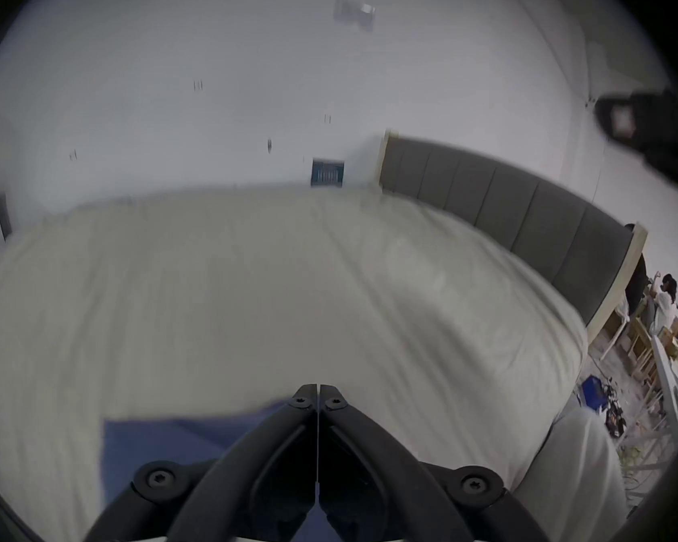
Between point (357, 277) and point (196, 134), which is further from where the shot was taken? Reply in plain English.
For point (196, 134) versus point (357, 277), the deeper object is point (196, 134).

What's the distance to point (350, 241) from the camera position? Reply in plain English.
Point (350, 241) sits 53.2 centimeters from the camera.

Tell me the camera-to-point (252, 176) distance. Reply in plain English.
Along the camera's viewing axis, point (252, 176) is 96.3 centimeters out.

